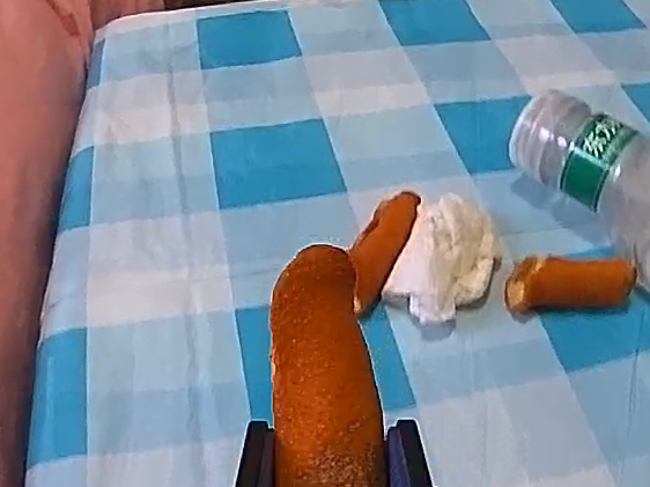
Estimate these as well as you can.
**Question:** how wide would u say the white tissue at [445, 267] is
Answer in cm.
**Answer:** roughly 3.5 centimetres

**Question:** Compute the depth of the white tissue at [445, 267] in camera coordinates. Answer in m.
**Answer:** roughly 0.262 metres

